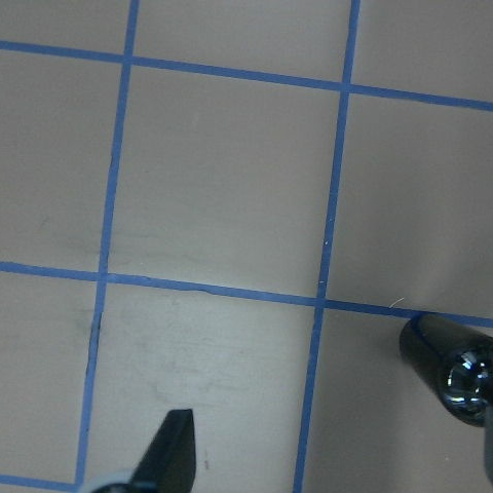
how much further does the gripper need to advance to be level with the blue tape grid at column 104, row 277 364 mm.
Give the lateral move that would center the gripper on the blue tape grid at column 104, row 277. Left by 228 mm.
